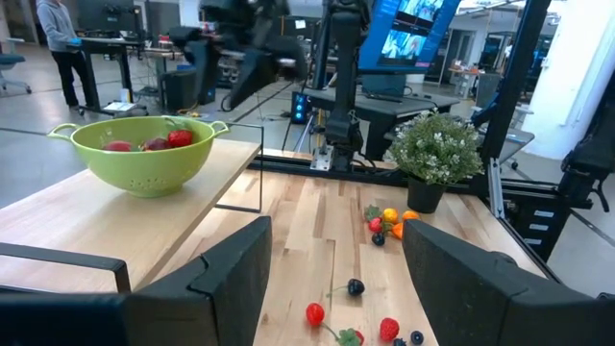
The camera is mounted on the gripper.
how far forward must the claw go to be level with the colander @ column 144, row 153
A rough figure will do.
Roughly 20 cm.
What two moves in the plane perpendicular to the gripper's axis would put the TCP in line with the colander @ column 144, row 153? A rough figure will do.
The gripper should go 17 cm left and 3 cm down.
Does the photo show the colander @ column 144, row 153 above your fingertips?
Yes.
